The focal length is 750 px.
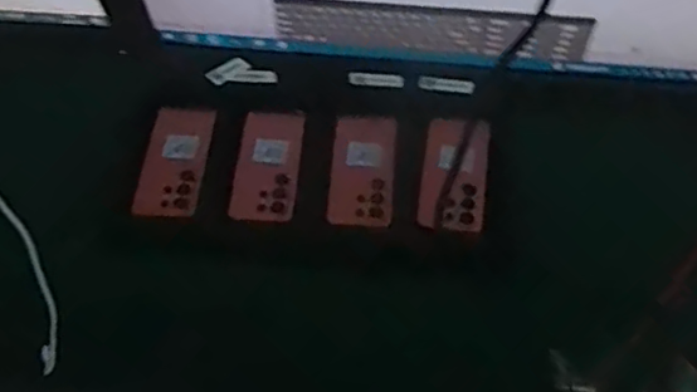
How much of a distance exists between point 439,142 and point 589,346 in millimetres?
294

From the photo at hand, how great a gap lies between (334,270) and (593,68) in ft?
1.92

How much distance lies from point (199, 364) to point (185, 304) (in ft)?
0.25

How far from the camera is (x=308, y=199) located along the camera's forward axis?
0.93 meters

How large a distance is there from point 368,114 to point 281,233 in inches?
7.46

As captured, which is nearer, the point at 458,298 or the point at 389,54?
the point at 389,54

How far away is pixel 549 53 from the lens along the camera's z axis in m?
0.40

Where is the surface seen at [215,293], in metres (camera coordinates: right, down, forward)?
(-0.162, 0.119, 0.920)

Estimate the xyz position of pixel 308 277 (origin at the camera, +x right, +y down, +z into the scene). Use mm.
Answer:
(-50, 101, 942)

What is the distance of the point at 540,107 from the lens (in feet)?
3.00

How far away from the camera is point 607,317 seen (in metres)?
0.79

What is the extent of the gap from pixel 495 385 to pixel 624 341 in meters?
0.14

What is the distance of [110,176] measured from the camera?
35.19 inches

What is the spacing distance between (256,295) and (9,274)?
28.3 centimetres

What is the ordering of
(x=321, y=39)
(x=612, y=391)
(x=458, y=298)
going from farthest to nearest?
(x=458, y=298) > (x=612, y=391) > (x=321, y=39)

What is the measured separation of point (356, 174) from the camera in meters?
0.91

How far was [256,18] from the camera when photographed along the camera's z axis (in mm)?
403

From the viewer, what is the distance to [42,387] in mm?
870

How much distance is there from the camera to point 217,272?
0.92 meters

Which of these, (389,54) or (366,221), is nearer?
(389,54)

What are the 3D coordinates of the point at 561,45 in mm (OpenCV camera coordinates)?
(114, -80, 396)

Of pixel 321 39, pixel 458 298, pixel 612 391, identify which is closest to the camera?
pixel 321 39
